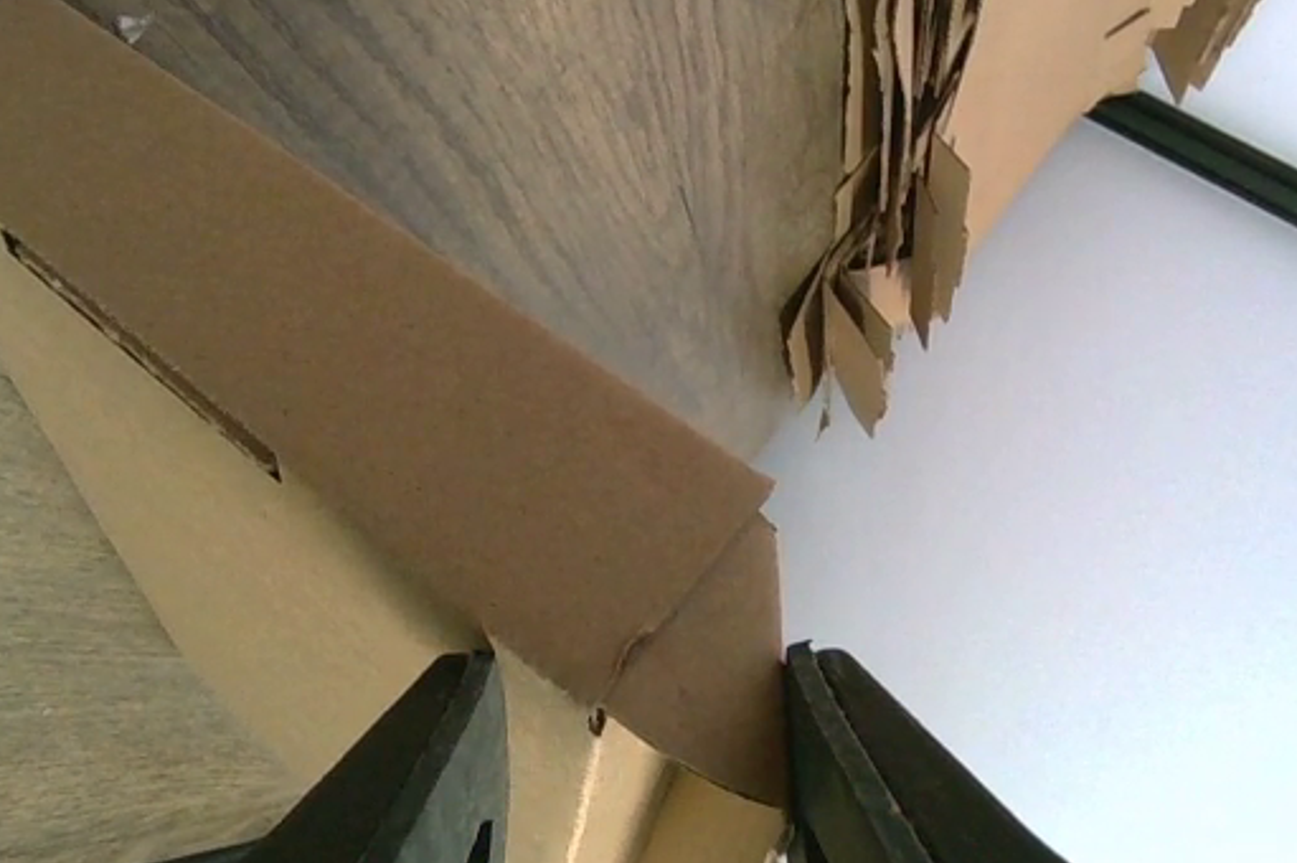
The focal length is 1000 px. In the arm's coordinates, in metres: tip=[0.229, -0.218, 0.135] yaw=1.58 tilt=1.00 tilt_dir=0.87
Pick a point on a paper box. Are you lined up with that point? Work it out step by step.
Paper box: at (348, 468)
Going straight down, the gripper lands at: (643, 706)
Error right in the image ≈ -0.002 m
Error up in the image ≈ 0.007 m
Image right, in the arm's axes = (cos(yaw), sin(yaw)) = (cos(1.58), sin(1.58)) = (-0.009, 1.000)
Image up, in the arm's axes = (-sin(yaw), cos(yaw)) = (-1.000, -0.009)
Move = error right × image right + error up × image up = -0.002 × (-0.009, 1.000) + 0.007 × (-1.000, -0.009) = (-0.007, -0.002) m
Target = tip + move = (0.229, -0.218) + (-0.007, -0.002) = (0.222, -0.220) m
Distance to move = √((-0.007)² + (-0.002)²) = 0.007 m
Lined up (within 0.02 m)? 0.007 < 0.02, so yes
